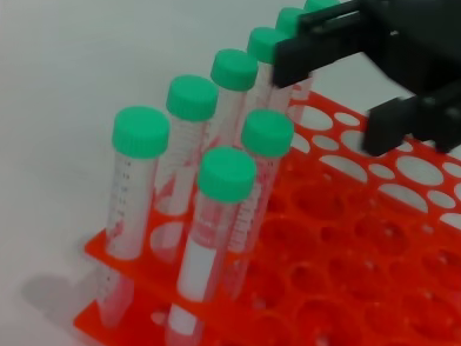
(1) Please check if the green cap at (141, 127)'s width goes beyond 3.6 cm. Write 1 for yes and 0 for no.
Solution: 0
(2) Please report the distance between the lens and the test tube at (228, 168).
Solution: About 26 cm from the camera.
